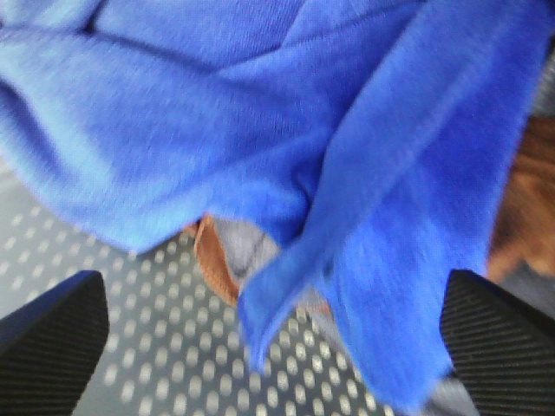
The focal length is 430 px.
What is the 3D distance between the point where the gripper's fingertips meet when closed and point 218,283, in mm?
114

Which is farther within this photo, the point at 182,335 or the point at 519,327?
the point at 182,335

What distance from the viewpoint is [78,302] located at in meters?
0.103

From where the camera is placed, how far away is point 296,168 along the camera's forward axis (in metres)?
0.175

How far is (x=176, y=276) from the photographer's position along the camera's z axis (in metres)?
0.229

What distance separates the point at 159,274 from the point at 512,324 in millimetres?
175

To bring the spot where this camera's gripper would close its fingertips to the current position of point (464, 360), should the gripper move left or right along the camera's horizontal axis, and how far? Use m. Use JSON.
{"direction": "right", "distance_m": 0.048}

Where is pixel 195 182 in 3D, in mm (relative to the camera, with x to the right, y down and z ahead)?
(-33, -3, 178)

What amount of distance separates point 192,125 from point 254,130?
0.085ft

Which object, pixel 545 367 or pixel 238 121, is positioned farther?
pixel 238 121

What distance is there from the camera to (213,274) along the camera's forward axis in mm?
231

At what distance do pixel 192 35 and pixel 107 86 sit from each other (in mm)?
43

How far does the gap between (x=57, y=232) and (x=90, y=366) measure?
0.138m

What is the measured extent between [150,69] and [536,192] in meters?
0.154

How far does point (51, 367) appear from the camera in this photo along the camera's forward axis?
9.3 cm

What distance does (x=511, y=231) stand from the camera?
0.514 ft

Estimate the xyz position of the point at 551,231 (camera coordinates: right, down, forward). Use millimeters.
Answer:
(96, 15, 150)

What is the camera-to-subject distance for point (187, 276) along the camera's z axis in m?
0.231

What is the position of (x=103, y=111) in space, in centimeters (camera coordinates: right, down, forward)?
(-7.3, -3.3, 18.2)

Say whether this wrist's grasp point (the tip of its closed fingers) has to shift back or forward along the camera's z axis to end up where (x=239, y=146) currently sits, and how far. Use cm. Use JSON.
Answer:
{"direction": "forward", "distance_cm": 5.1}

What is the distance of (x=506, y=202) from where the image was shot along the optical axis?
0.156 metres

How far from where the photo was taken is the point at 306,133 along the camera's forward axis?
171 mm

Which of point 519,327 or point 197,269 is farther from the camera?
point 197,269

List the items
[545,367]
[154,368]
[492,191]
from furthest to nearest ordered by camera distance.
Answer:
[154,368] → [492,191] → [545,367]

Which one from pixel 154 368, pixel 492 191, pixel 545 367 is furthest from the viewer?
pixel 154 368

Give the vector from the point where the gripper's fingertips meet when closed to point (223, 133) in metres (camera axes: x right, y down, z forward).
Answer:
(-0.021, -0.054, 0.051)
